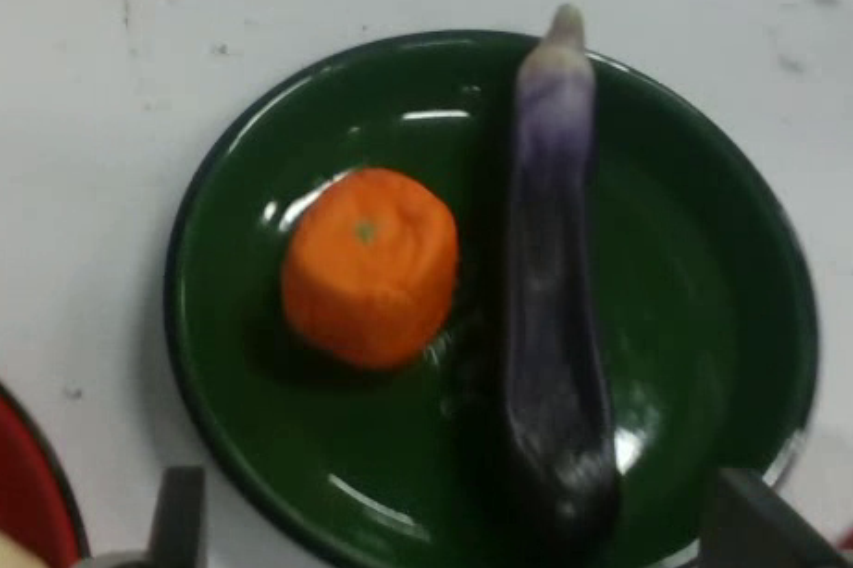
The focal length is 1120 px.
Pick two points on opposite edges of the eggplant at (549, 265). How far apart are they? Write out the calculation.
Physical size ≈ 18.6 cm
Opposite edges: (536, 47), (568, 562)
Apparent size = √((568 − 536)² + (562 − 47)²) = 516 px
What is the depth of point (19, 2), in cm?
48.3
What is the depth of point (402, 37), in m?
0.44
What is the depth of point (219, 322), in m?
0.40
